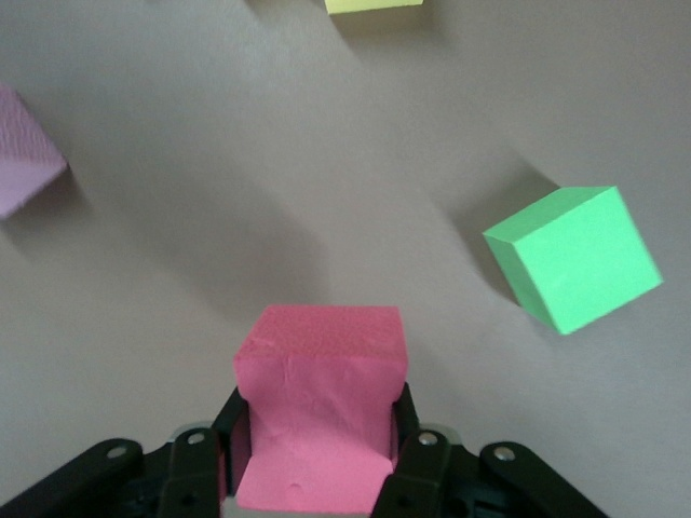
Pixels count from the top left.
1. Can you estimate how far the point at (x=650, y=164) is from the block at (x=319, y=378) in inches?
10.6 inches
2. Estimate the distance between the camera and the block at (x=319, y=378). Give it in inches.
5.3 inches
3. What's the distance to the point at (x=474, y=396) from the camera position in inches?
11.9 inches
4. which is nearer, the point at (x=75, y=329) or the point at (x=360, y=346)
the point at (x=360, y=346)
